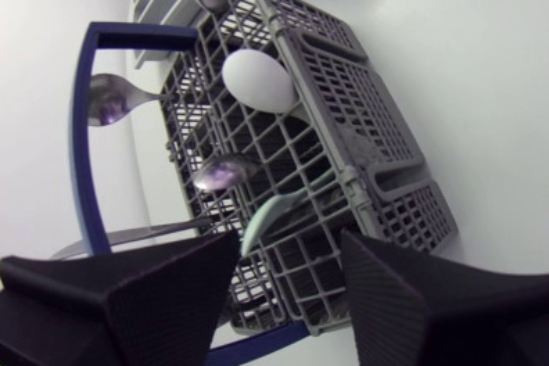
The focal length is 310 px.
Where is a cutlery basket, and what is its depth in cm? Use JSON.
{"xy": [365, 201], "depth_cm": 13.3}
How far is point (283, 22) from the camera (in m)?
0.165
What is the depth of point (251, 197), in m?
0.181
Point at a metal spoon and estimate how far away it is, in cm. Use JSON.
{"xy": [115, 96], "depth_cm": 22.3}
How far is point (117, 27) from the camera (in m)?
0.167
